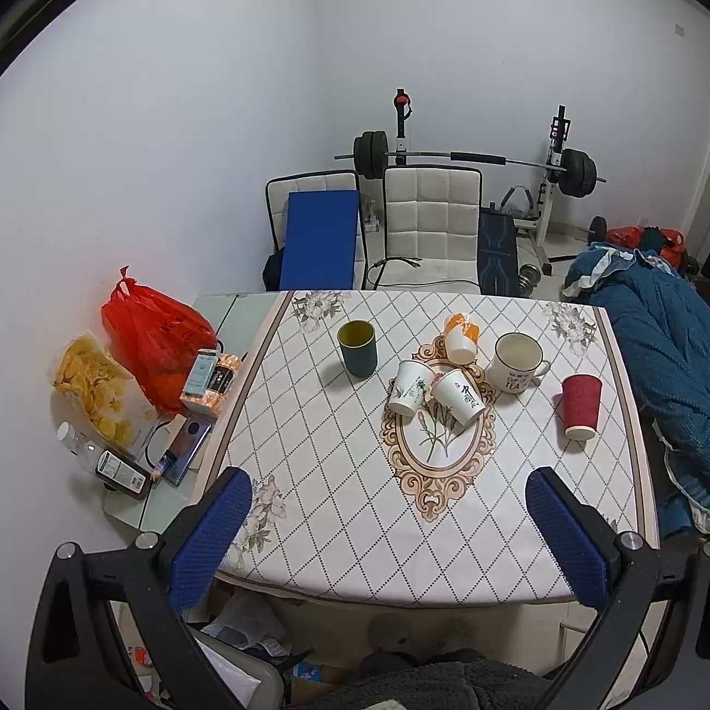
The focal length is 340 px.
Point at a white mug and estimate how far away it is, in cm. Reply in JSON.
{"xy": [516, 361], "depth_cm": 58.4}
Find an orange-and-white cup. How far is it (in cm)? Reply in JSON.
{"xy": [461, 333], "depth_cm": 65.2}
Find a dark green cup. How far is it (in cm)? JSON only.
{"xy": [355, 336], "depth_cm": 64.8}
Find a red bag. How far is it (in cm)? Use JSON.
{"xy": [158, 333], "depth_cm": 59.8}
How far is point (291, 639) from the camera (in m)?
0.886
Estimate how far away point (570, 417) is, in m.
0.547
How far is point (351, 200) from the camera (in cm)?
119.0
